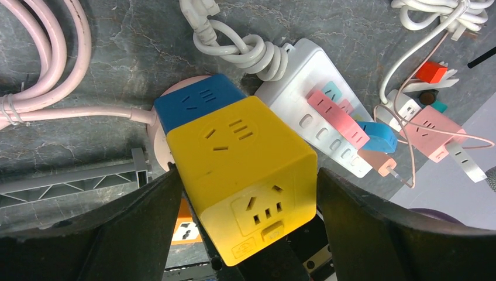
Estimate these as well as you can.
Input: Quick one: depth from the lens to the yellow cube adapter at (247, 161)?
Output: 11.6 cm
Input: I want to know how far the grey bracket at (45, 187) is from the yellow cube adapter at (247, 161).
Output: 18.8 cm
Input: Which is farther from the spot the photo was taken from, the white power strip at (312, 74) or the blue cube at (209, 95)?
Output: the white power strip
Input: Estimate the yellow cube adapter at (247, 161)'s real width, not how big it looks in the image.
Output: 5.8 cm
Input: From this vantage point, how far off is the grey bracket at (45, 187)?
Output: 20.2 cm
